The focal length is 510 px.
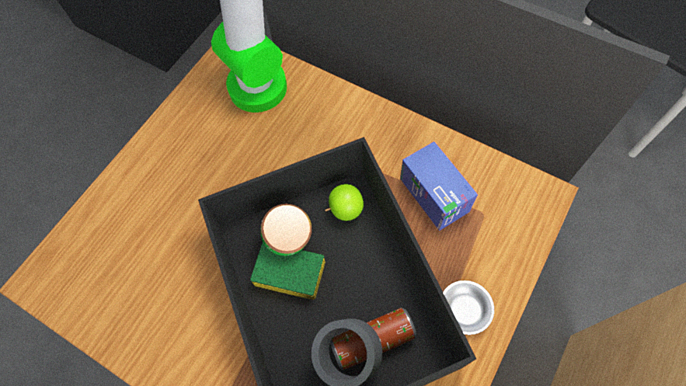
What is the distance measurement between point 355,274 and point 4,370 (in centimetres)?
140.6

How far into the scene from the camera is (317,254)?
2.904 ft

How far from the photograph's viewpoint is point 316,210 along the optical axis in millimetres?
959

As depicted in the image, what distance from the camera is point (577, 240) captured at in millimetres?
1768

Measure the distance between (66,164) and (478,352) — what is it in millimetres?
1746

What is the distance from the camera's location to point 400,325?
0.812 meters

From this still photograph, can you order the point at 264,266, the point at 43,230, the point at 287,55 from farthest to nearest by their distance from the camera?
1. the point at 43,230
2. the point at 287,55
3. the point at 264,266

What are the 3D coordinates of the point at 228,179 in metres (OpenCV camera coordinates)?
(-0.224, -0.027, 0.998)

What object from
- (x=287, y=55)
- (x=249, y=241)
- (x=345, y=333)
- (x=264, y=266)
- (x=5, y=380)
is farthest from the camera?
(x=5, y=380)

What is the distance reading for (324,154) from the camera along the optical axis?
0.875 meters

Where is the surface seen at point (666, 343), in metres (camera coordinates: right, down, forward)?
(0.631, 0.295, 1.002)

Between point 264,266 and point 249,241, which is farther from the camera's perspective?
point 249,241

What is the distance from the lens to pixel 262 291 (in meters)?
0.897

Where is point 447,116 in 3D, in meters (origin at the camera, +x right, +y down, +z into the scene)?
(0.255, -0.185, 1.247)

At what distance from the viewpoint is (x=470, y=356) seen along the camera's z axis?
72.9 centimetres

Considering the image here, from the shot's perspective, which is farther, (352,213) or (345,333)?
(352,213)

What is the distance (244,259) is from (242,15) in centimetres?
42.3

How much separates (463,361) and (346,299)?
236 millimetres

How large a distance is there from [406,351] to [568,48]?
1.937ft

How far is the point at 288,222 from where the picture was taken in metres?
0.864

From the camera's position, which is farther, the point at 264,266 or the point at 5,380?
the point at 5,380

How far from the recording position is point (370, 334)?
2.517 feet

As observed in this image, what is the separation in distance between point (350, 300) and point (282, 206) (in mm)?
200
